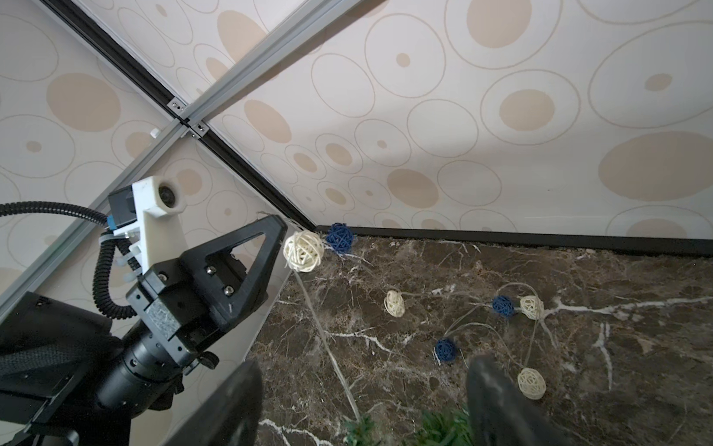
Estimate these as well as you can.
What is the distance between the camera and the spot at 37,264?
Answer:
51.9 centimetres
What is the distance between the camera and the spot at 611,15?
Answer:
23.3 centimetres
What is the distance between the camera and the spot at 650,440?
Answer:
28.6 centimetres
